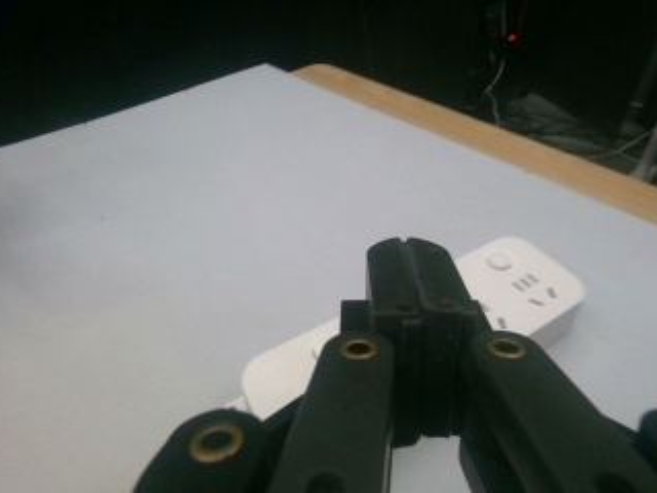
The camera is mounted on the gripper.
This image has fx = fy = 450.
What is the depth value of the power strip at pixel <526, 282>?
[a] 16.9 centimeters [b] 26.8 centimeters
b
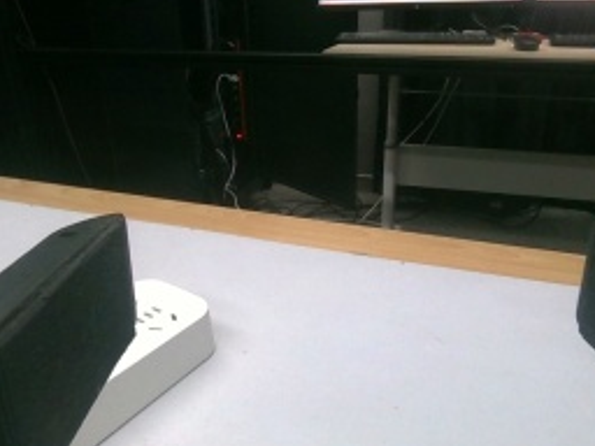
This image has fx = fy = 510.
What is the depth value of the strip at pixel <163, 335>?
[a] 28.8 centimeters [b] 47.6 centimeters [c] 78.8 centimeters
a
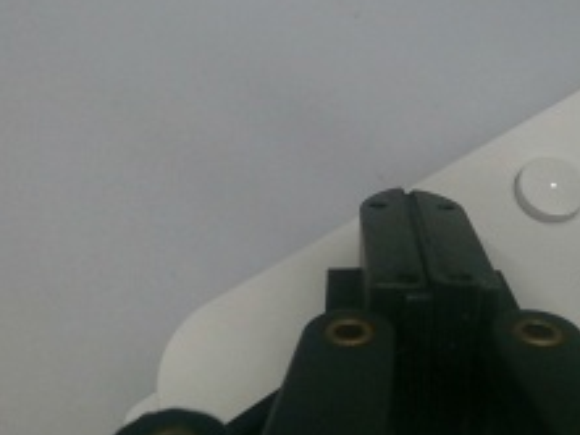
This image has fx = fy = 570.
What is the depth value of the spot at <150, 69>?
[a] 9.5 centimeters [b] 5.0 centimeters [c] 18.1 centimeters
c
